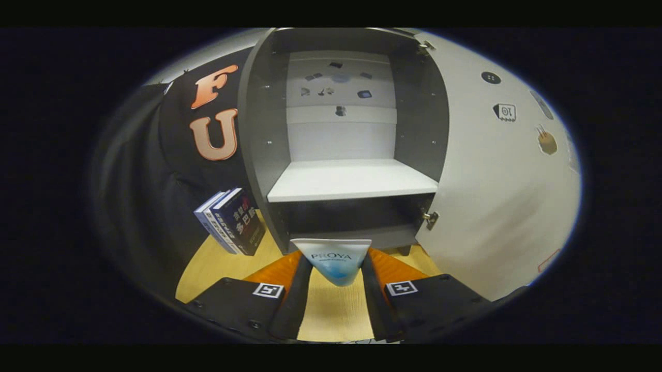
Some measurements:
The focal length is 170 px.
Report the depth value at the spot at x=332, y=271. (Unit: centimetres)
11.8 centimeters
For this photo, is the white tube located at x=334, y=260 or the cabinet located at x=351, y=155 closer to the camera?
the white tube
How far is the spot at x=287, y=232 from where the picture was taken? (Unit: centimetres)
47.1 centimeters
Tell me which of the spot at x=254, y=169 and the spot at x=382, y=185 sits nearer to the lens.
the spot at x=254, y=169
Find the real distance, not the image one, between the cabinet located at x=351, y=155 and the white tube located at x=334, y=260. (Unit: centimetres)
54.3 centimeters
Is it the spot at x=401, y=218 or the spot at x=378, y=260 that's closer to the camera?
the spot at x=378, y=260
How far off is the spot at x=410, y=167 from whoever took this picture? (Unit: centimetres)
50.6 centimeters
